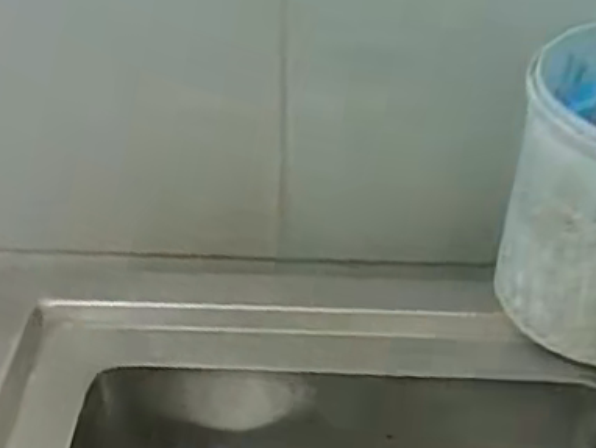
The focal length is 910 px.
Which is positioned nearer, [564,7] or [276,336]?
[276,336]

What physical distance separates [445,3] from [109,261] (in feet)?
1.34

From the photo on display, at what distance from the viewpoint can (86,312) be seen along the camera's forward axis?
0.74m

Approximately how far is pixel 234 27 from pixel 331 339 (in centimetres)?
47.6

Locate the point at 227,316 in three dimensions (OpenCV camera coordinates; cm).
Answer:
(-5.8, 7.6, 73.8)

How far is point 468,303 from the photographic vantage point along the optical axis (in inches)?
29.09

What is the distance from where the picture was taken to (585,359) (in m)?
0.71

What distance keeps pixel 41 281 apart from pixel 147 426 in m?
0.21

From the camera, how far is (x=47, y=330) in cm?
73.4

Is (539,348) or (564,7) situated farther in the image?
(564,7)

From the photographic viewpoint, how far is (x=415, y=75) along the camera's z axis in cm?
109.9

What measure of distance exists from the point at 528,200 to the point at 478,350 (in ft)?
0.43

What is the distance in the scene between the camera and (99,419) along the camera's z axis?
2.394 feet

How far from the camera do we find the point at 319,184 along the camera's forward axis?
111.7 cm

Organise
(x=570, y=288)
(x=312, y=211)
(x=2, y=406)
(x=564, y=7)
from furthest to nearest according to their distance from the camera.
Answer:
(x=312, y=211)
(x=564, y=7)
(x=2, y=406)
(x=570, y=288)

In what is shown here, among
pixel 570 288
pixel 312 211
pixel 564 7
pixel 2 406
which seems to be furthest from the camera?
pixel 312 211

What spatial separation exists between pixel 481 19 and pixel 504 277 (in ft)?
1.14

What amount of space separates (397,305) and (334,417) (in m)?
0.11

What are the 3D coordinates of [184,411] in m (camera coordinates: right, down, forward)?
(-0.094, 0.156, 0.741)

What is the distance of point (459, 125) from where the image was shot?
120.5cm

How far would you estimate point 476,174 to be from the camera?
1.29 meters

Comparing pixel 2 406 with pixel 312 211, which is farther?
pixel 312 211

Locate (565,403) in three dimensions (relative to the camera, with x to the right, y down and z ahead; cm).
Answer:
(20.8, 14.0, 69.9)
